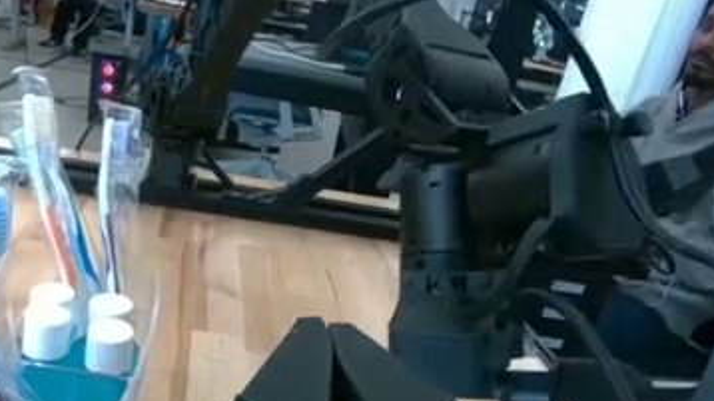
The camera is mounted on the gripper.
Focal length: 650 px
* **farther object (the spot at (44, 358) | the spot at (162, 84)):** the spot at (162, 84)
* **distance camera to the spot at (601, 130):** 32 cm
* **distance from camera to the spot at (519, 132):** 34 cm
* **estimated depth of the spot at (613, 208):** 32 cm
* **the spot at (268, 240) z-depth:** 74 cm
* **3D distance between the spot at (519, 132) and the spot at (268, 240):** 45 cm
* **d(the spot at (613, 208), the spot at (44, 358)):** 28 cm
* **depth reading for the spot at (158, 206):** 75 cm
